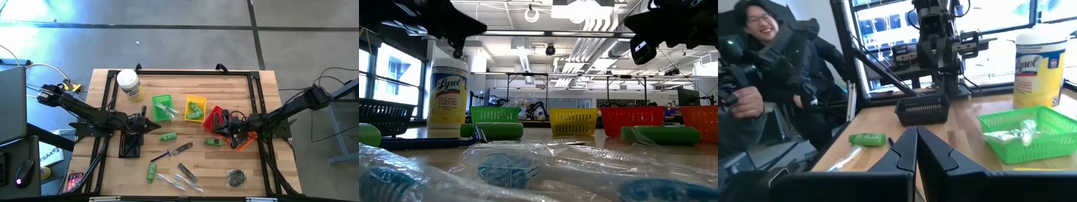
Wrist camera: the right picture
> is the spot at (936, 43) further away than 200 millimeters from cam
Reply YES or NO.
YES
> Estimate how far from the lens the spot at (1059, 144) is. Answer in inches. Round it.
12 inches
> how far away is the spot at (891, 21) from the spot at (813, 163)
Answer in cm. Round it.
320 centimeters
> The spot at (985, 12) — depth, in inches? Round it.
121 inches
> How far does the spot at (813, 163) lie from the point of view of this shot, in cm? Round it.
43 centimeters
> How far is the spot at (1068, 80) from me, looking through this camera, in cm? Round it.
60 centimeters
